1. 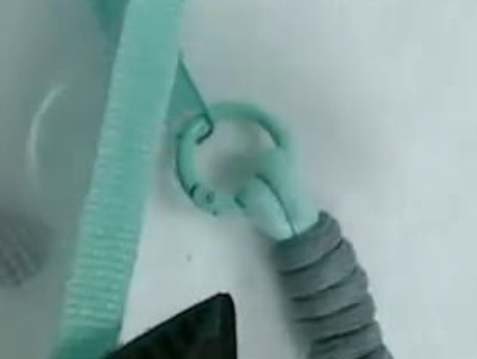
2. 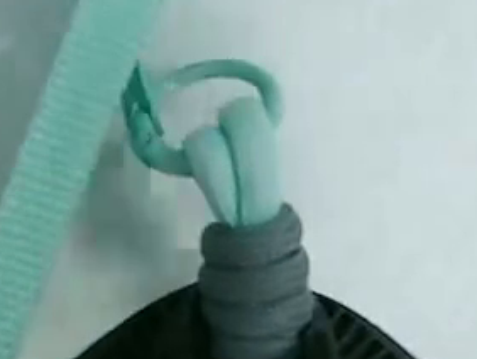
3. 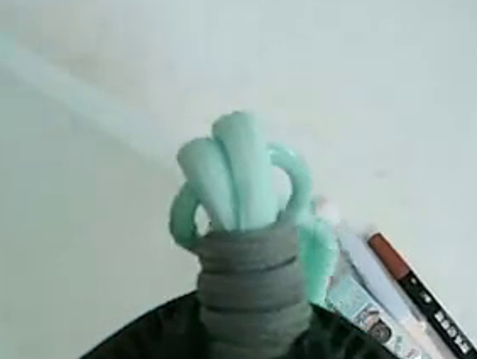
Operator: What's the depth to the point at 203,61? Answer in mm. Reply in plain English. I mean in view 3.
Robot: From where the picture was taken, the point at 203,61 is about 426 mm away.
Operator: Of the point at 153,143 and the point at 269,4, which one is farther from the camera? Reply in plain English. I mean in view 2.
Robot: In terms of distance to the camera, between the point at 269,4 and the point at 153,143 the larger belongs to the point at 269,4.
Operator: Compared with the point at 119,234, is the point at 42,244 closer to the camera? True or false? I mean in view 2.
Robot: true
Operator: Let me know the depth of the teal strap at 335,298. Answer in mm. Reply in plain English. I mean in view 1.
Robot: The teal strap at 335,298 has a depth from the camera of 166 mm.
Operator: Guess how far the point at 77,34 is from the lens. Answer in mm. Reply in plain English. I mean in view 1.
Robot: The z-distance from the camera to the point at 77,34 is 166 mm.
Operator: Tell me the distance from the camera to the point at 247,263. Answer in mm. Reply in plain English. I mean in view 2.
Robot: The point at 247,263 has a depth from the camera of 121 mm.
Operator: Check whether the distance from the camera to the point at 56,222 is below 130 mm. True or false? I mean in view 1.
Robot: false
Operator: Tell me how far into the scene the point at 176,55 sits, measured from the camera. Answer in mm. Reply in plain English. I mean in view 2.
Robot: The range from the camera to the point at 176,55 is 149 mm.
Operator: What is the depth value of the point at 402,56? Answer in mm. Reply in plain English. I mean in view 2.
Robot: The estimated depth of the point at 402,56 from the camera is 160 mm.
